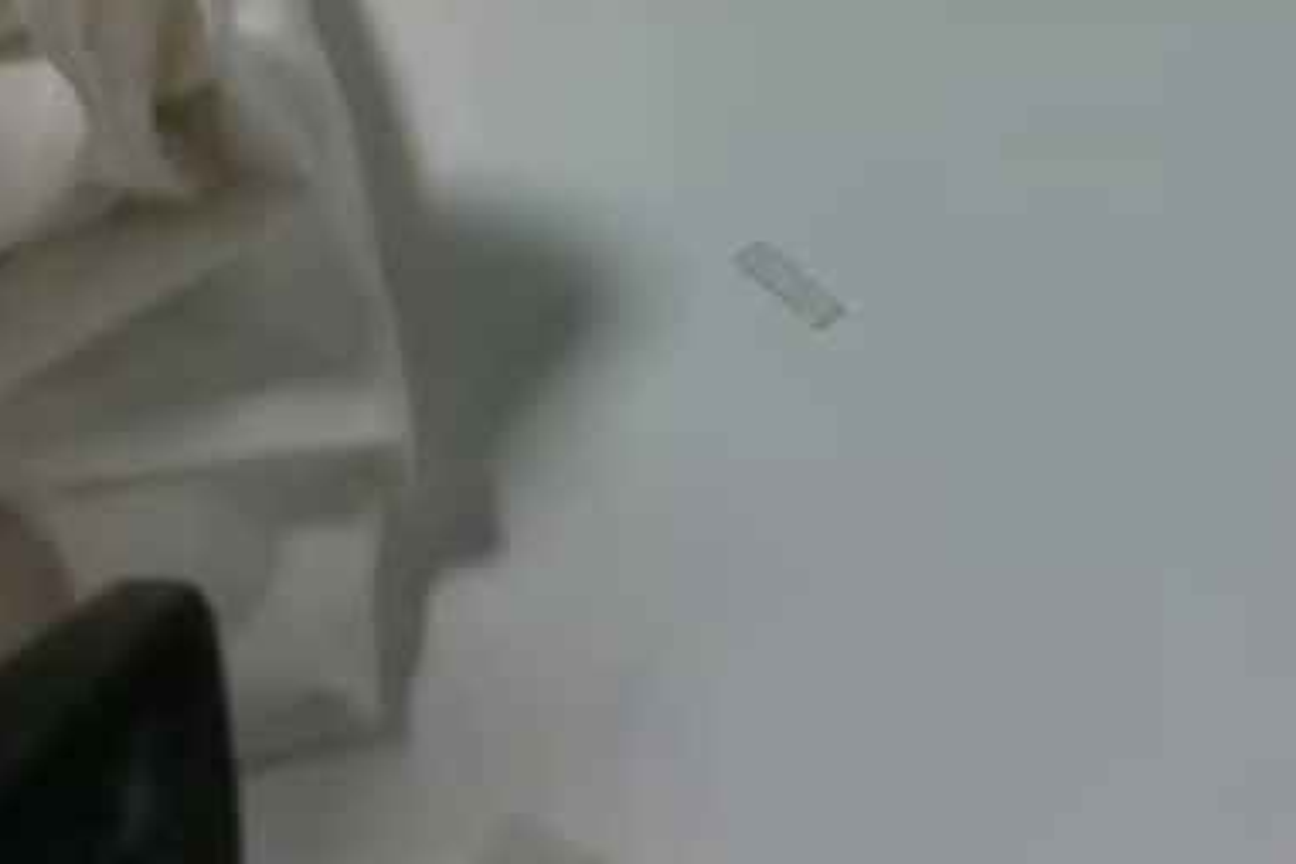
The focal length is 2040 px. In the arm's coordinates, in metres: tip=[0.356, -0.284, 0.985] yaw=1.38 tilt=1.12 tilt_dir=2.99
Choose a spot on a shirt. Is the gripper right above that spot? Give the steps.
Shirt: pixel (96, 260)
Spot straight below the gripper: below the image
Offset right in the image ≈ -0.139 m
Offset up in the image ≈ 0.142 m
Image right, in the arm's axes = (cos(yaw), sin(yaw)) = (cos(1.38), sin(1.38)) = (0.190, 0.982)
Image up, in the arm's axes = (-sin(yaw), cos(yaw)) = (-0.982, 0.190)
Move = offset right × image right + offset up × image up = -0.139 × (0.190, 0.982) + 0.142 × (-0.982, 0.190) = (-0.166, -0.110) m
Target = tip + move = (0.356, -0.284) + (-0.166, -0.110) = (0.190, -0.394) m
Distance to move = √((-0.166)² + (-0.110)²) = 0.199 m
Lined up (within 0.02 m)? 0.199 ≥ 0.02, so no
